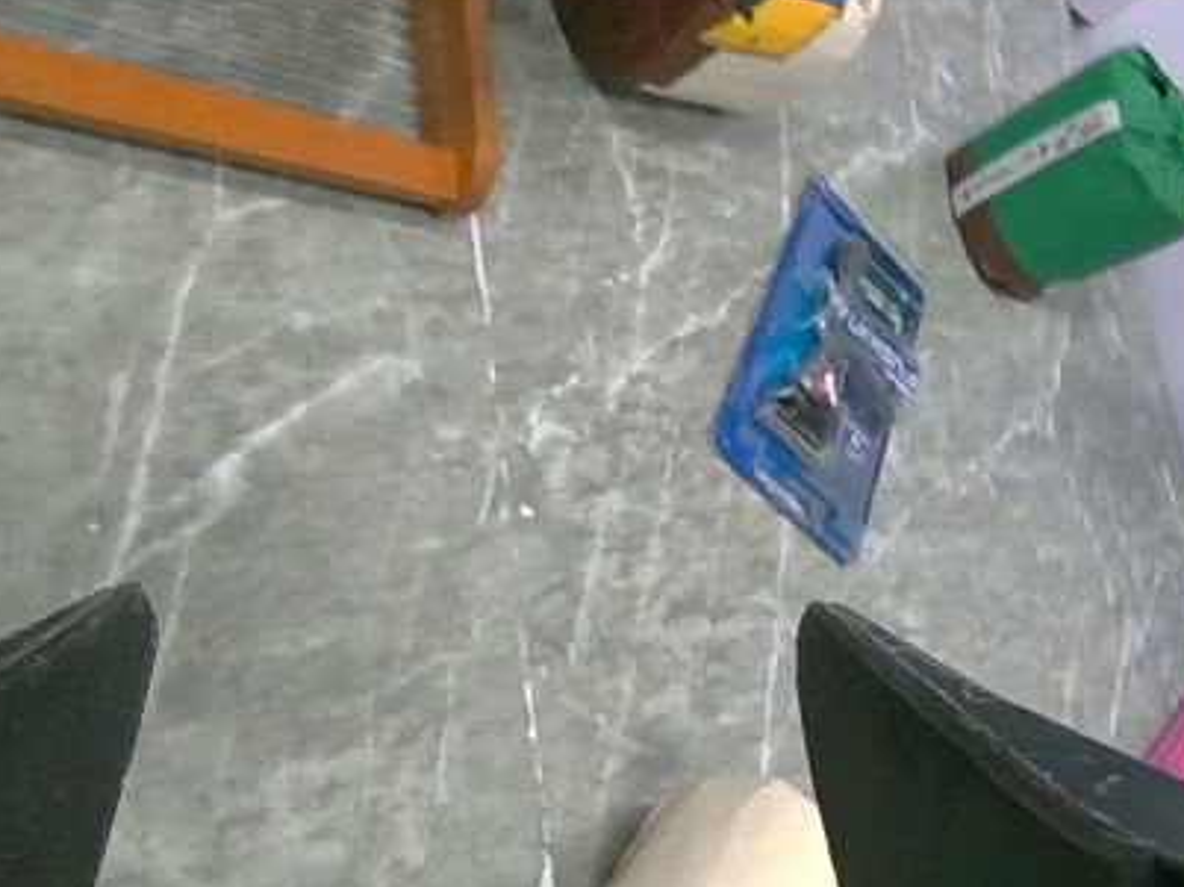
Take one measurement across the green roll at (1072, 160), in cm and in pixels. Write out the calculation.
True size: about 10.7 cm
Opposite edges: (1040, 95), (1123, 261)
Apparent size = sqrt((1123 - 1040)^2 + (261 - 95)^2) = 186 px
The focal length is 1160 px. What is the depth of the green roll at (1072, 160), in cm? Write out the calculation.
Distance = focal length * true size / apparent size = 1160 * 10.7 / 186 = 66.7 cm
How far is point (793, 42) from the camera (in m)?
0.504
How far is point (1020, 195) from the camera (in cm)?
66.4
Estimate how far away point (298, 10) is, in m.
0.445
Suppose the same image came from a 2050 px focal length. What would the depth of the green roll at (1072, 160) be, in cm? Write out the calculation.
Distance = focal length * true size / apparent size = 2050 * 10.7 / 186 = 117.9 cm
